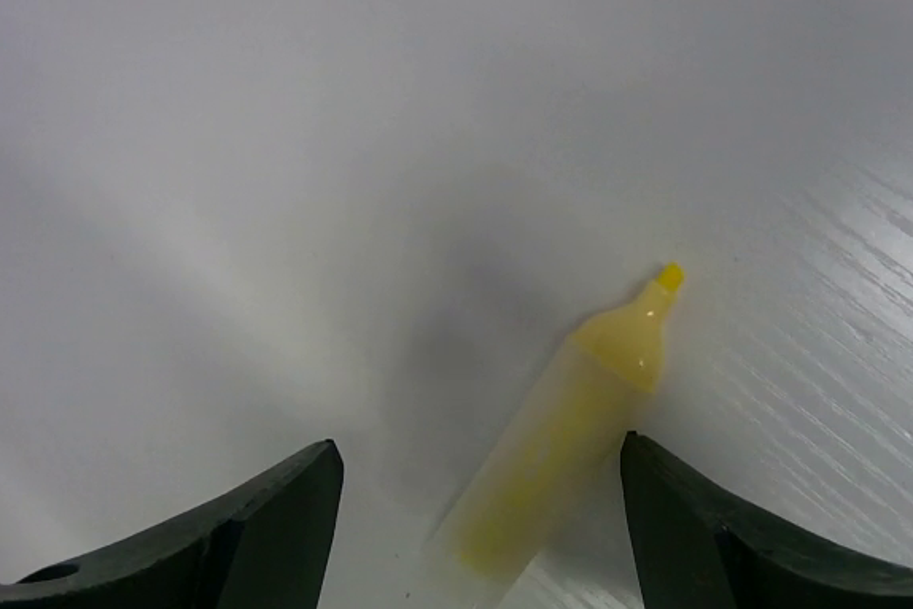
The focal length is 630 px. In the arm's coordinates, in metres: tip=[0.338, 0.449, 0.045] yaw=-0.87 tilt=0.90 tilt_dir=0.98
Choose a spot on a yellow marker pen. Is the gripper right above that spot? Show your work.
Yellow marker pen: at (571, 422)
Where the gripper would land: (496, 446)
Gap right in the image ≈ 0.020 m
Gap up in the image ≈ 0.007 m
Image right, in the arm's axes = (cos(yaw), sin(yaw)) = (cos(-0.87), sin(-0.87)) = (0.645, -0.764)
Image up, in the arm's axes = (-sin(yaw), cos(yaw)) = (0.764, 0.645)
Move = gap right × image right + gap up × image up = 0.020 × (0.645, -0.764) + 0.007 × (0.764, 0.645) = (0.018, -0.011) m
Target = tip + move = (0.338, 0.449) + (0.018, -0.011) = (0.356, 0.438) m
Distance to move = √(0.018² + (-0.011)²) = 0.021 m
Lined up (within 0.02 m)? 0.021 ≥ 0.02, so no
